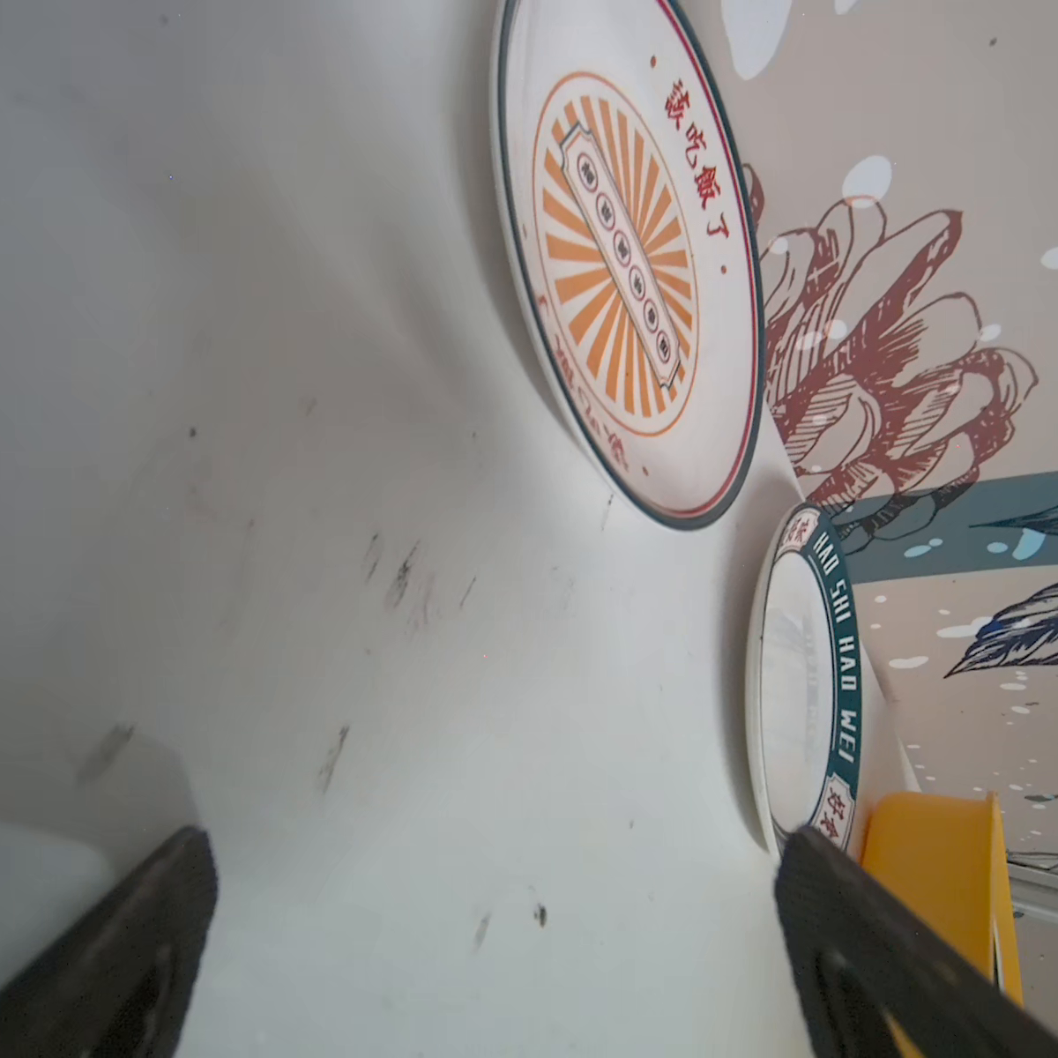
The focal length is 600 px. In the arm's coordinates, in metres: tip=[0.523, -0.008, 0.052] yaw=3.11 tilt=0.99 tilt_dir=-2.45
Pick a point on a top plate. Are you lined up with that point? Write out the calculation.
Top plate: at (614, 148)
Where the gripper would land, going straight down: (349, 809)
Offset right in the image ≈ 0.093 m
Offset up in the image ≈ 0.179 m
Image right, in the arm's axes = (cos(yaw), sin(yaw)) = (cos(3.11), sin(3.11)) = (-1.000, 0.032)
Image up, in the arm's axes = (-sin(yaw), cos(yaw)) = (-0.032, -1.000)
Move = offset right × image right + offset up × image up = 0.093 × (-1.000, 0.032) + 0.179 × (-0.032, -1.000) = (-0.099, -0.176) m
Target = tip + move = (0.523, -0.008) + (-0.099, -0.176) = (0.424, -0.184) m
Distance to move = √((-0.099)² + (-0.176)²) = 0.202 m
Lined up (within 0.02 m)? 0.202 ≥ 0.02, so no
